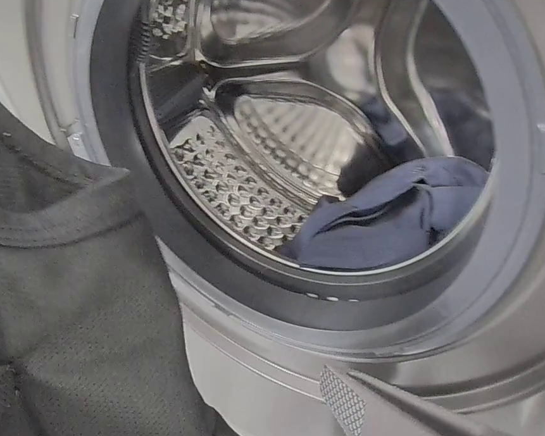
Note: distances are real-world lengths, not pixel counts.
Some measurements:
| distance between the spot at pixel (x=441, y=228) and the spot at pixel (x=252, y=255) | 0.193m. |
| more distant: the spot at pixel (x=306, y=335) or the spot at pixel (x=252, y=255) | The spot at pixel (x=252, y=255). |
| the spot at pixel (x=441, y=228) distance from lens | 0.332m. |
| the spot at pixel (x=199, y=276) to the spot at pixel (x=309, y=171) straight line | 0.316m. |
| camera-to-spot at pixel (x=219, y=176) distance | 0.523m. |
| measured distance the spot at pixel (x=306, y=335) to the spot at pixel (x=411, y=95) | 0.299m. |
| farther from viewpoint the spot at pixel (x=199, y=276) vs the spot at pixel (x=309, y=171) | The spot at pixel (x=309, y=171). |
| the spot at pixel (x=411, y=95) distance to camera | 0.387m. |
